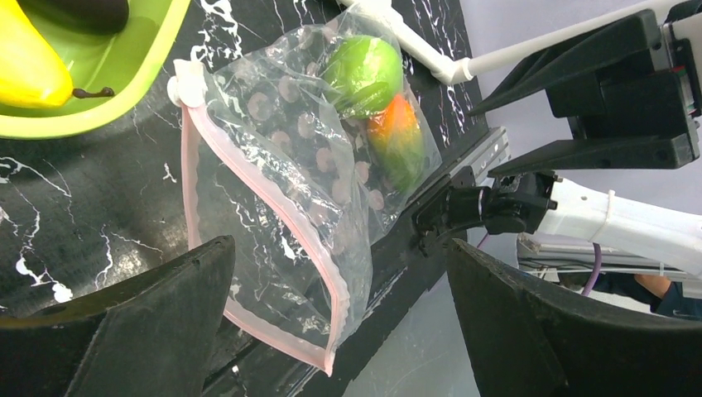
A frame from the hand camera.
in the photo, which way should the gripper shift sideways to get out of the way of the bag near [310, 156]?
right
Select the object farther from the gripper's fingertips: the orange-and-green fruit near [396, 138] or the green apple.
orange-and-green fruit
Looking at the picture, is the green apple down or up from the bag near [310, 156]? Just say which.
up
